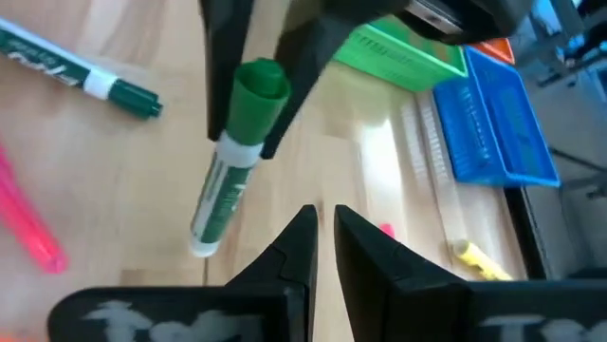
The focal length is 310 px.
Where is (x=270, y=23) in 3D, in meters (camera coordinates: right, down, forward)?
(-0.028, -0.130, 0.277)

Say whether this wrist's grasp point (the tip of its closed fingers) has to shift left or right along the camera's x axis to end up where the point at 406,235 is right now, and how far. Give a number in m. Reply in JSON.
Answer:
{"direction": "right", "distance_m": 0.082}

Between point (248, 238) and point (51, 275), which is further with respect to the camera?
point (248, 238)

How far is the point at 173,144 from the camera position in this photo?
7.75 inches

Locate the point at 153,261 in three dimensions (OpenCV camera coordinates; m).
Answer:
(-0.082, 0.052, 0.170)

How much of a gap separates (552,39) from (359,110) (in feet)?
10.631

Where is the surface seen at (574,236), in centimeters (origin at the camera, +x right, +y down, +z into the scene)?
(200.4, 50.0, 224.9)

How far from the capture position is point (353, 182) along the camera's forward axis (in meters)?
0.263

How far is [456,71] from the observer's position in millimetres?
305

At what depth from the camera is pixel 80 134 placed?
17.2 cm

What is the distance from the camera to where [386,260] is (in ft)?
0.221

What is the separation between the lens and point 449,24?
138mm

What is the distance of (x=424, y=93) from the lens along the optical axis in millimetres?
366

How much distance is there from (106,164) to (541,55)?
3523 millimetres

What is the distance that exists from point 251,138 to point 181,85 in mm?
140

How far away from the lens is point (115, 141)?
0.592ft

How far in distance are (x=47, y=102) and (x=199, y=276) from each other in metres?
0.129

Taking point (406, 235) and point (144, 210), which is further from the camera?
point (406, 235)

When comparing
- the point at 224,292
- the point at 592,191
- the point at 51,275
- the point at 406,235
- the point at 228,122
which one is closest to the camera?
the point at 224,292

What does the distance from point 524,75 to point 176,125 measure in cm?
349.6

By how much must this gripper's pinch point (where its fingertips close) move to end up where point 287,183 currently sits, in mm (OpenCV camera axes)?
(-21, -7, 121)

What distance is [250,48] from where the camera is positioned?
256 mm

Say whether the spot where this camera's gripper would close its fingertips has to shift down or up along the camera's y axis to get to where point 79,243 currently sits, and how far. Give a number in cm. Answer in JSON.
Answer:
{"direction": "down", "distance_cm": 2.0}

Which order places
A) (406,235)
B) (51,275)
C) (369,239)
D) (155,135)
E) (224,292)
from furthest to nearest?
(406,235), (155,135), (51,275), (369,239), (224,292)

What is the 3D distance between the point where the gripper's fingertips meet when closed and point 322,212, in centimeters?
13.0

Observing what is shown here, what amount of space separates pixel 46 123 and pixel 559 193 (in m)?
3.077

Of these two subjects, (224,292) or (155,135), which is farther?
(155,135)
